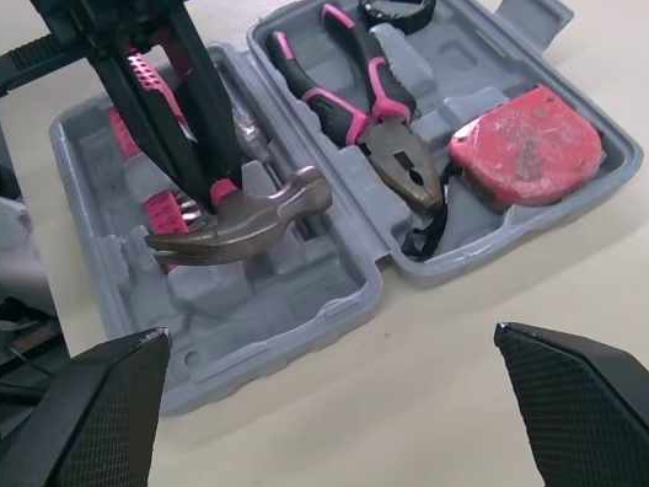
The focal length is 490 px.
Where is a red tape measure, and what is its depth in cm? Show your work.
Position in the image: (526, 146)
Opposite edges: (475, 187), (582, 116)
Span in the image = sqrt((582 - 475)^2 + (187 - 116)^2) = 128 px
Actual span: about 5.8 cm
Depth = focal length * actual span / span in the image = 490 * 5.8 / 128 = 22.2 cm
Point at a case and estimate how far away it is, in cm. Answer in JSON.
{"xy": [263, 311], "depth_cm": 21.8}
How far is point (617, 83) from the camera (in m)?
0.258
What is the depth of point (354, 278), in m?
0.216
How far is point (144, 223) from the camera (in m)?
0.250
